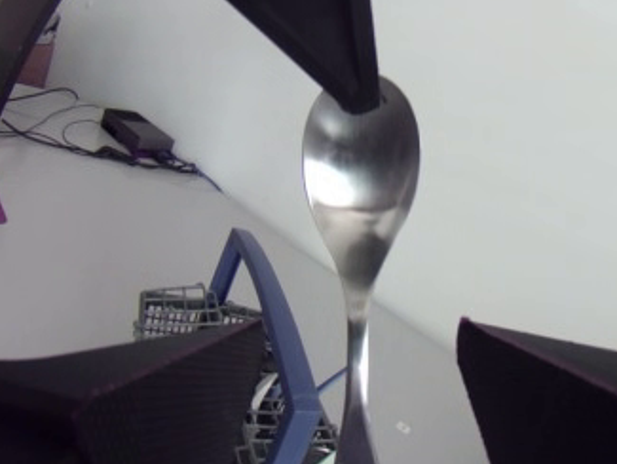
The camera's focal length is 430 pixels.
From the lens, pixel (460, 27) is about 69.9 cm away.
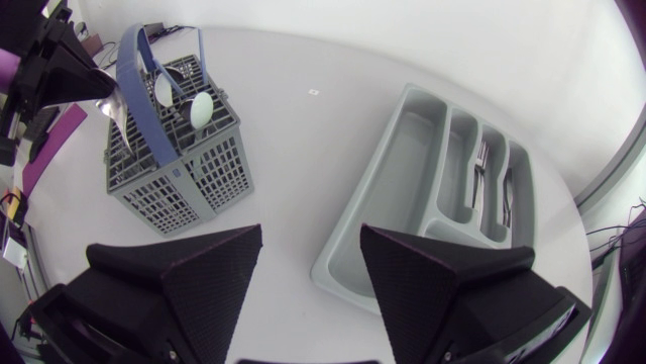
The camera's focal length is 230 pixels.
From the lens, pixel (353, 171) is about 32.0 cm away.
